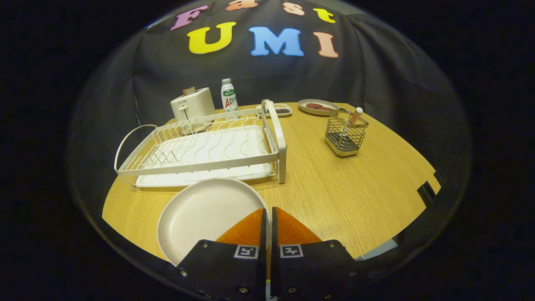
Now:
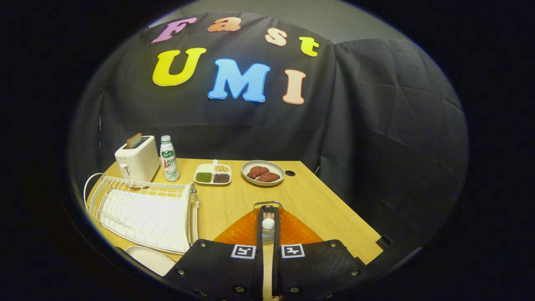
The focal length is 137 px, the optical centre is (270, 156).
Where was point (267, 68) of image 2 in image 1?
[298, 31]
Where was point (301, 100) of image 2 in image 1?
[335, 54]
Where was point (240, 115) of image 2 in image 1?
[284, 67]
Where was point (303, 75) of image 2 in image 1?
[331, 36]
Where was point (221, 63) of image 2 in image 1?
[255, 29]
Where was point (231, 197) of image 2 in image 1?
[297, 124]
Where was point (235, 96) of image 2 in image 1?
[276, 52]
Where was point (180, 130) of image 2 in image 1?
hidden
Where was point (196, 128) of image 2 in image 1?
[245, 81]
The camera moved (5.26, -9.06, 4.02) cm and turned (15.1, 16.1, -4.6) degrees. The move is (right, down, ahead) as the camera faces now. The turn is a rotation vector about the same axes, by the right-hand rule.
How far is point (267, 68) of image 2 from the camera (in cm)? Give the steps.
Match in image 1: (298, 31)
Lens distortion: too large to triangulate
Depth ≈ 38.4 cm
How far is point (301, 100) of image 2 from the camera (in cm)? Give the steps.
Match in image 1: (335, 54)
Lens distortion: too large to triangulate
Depth ≈ 46.2 cm
